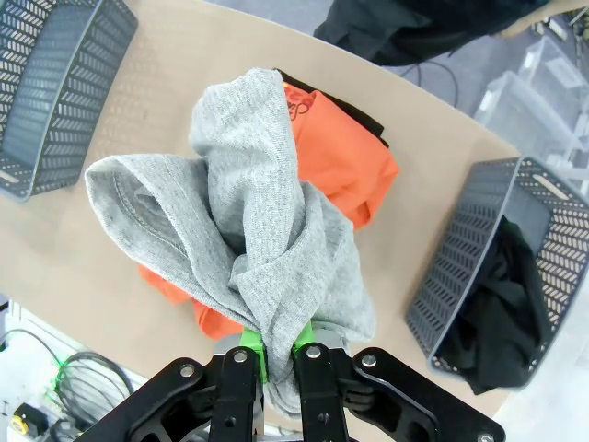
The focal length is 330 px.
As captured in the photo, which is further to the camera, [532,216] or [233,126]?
[532,216]

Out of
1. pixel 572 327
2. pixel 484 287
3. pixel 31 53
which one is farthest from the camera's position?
pixel 572 327

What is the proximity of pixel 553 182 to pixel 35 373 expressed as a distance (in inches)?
45.89

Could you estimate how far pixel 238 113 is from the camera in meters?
0.12

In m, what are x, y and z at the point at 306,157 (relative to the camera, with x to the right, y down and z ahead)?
(0.012, -0.077, 0.368)

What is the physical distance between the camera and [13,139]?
414 mm

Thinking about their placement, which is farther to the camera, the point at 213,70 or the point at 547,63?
the point at 547,63

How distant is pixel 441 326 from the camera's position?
0.38m

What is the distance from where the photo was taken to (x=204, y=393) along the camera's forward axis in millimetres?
94

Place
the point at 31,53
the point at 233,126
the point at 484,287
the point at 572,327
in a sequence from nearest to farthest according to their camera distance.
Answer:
the point at 233,126, the point at 484,287, the point at 31,53, the point at 572,327

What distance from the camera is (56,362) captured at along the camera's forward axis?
62.8cm

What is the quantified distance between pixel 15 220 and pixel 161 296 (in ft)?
1.04

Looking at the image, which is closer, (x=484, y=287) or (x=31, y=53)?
(x=484, y=287)

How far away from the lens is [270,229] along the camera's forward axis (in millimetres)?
119

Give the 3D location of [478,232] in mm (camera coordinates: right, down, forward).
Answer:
(230, 6, 379)

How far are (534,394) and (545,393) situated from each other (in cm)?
7.2

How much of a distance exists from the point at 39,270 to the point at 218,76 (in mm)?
445

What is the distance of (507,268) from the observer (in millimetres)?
348

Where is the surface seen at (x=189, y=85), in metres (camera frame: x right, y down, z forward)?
(-0.147, -0.198, 0.422)

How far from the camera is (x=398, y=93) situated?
43.3cm

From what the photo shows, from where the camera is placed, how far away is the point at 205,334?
460 millimetres

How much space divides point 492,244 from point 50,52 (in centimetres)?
71.9
